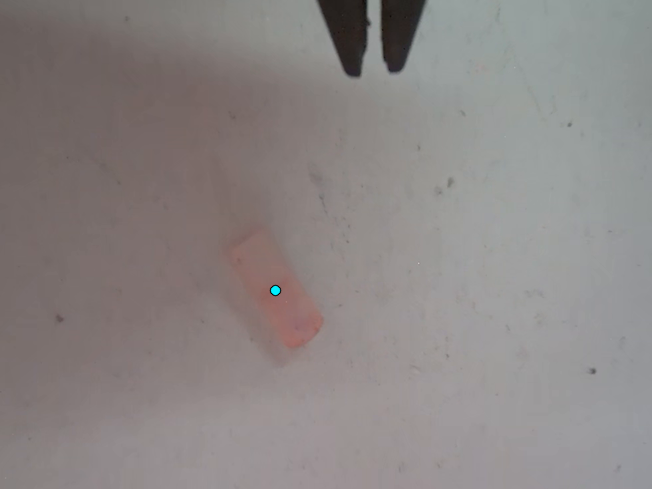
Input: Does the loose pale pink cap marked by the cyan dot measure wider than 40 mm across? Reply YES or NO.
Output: NO.
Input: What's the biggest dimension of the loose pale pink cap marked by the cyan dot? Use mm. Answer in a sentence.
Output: The object referred to as the loose pale pink cap marked by the cyan dot is roughly 40 mm long.
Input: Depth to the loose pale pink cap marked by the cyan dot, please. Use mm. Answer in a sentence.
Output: Seen from the camera, the loose pale pink cap marked by the cyan dot lies at a depth of 151 mm.
